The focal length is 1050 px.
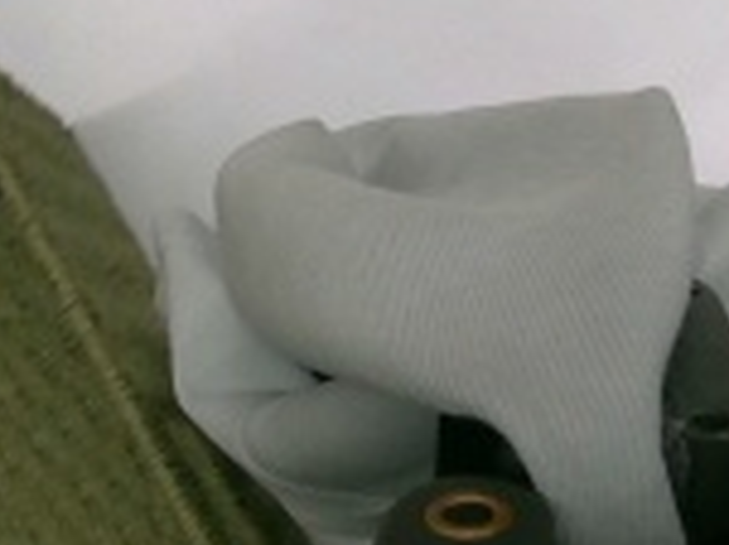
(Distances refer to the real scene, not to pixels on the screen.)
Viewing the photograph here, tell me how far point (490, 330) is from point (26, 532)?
1.268ft

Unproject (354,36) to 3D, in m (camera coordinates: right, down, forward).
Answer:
(-0.003, -0.103, 0.464)

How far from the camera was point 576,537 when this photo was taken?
0.081m

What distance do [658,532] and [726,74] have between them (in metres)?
0.402

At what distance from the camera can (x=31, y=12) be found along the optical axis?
479mm

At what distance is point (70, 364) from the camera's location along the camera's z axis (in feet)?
1.459

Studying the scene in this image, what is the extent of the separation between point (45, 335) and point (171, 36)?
0.456 feet

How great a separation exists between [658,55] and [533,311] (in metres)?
0.388

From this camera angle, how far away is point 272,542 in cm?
34.8

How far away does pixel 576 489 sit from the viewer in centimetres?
8.2

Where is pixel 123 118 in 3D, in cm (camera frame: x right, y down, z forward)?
(-10.2, -6.6, 46.8)

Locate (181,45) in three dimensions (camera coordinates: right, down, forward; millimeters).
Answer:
(-78, -99, 471)

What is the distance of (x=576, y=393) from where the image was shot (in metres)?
0.086

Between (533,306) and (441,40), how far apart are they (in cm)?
38.3

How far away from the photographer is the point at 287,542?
360 millimetres

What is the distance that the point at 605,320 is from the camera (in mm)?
89

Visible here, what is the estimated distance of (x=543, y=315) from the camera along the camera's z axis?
9.0 cm

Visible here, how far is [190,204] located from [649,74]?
205 millimetres
